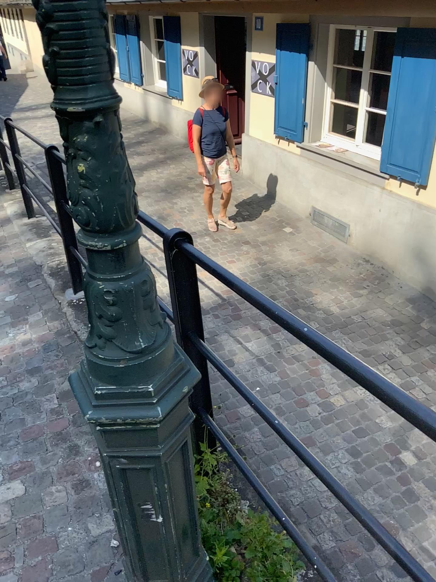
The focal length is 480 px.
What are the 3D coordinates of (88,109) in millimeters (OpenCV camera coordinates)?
(-186, -256, 688)

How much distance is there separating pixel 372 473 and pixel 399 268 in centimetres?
235

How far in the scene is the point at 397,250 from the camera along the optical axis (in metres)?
4.84

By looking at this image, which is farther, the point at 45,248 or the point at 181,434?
the point at 45,248

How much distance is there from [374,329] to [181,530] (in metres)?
3.52

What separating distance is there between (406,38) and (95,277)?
4.43 meters

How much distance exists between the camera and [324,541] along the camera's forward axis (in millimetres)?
2705

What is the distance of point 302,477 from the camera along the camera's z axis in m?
3.05

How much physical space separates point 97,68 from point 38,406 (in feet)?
6.40

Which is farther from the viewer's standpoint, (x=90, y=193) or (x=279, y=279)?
(x=279, y=279)

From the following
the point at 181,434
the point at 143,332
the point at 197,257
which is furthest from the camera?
the point at 197,257

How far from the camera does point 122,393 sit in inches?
36.0

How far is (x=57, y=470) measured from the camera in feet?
6.32

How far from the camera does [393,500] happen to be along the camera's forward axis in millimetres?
2941

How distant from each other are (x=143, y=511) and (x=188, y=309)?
601 mm

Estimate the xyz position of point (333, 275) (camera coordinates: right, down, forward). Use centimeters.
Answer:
(118, -15, 495)

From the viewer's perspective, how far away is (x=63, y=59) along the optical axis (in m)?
0.66

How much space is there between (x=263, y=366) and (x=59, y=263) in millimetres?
1825

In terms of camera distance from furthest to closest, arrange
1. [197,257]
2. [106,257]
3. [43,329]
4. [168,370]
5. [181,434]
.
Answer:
[43,329], [197,257], [181,434], [168,370], [106,257]

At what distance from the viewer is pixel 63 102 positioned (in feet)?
2.25

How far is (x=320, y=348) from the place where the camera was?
87cm

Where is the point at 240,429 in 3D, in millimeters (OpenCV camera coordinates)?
(155, 995, 3430)

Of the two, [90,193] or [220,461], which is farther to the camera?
[220,461]
